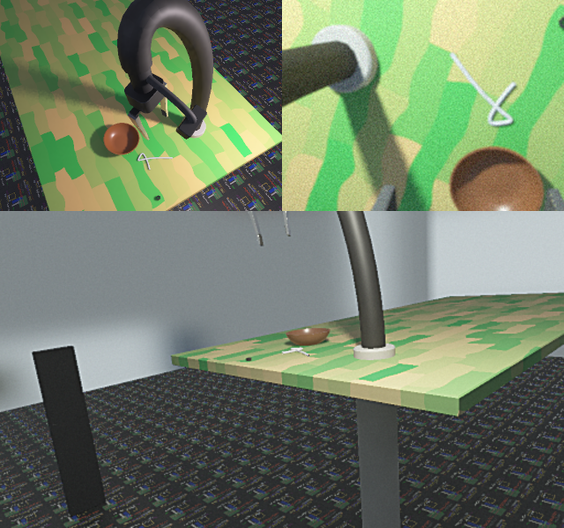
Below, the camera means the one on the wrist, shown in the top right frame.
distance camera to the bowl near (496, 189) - 17 inches
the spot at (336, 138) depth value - 20 inches
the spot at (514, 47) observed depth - 15 inches
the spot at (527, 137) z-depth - 16 inches
